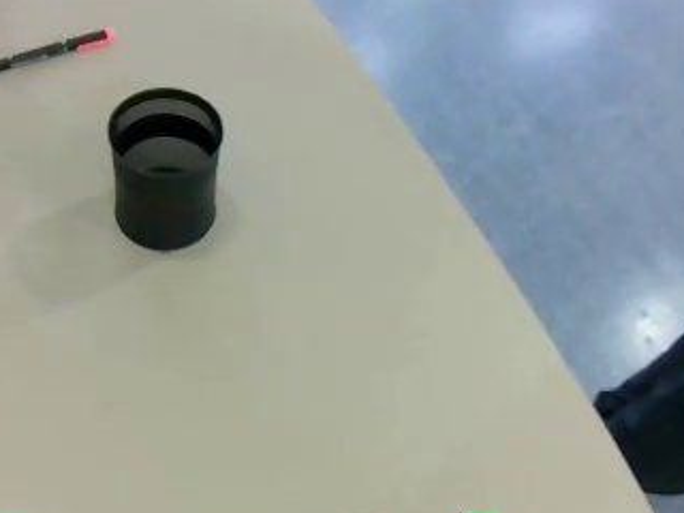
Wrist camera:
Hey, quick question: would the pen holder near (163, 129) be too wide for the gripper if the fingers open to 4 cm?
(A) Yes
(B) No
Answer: (A)
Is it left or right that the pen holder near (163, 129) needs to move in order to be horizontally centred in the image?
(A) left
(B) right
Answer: (B)
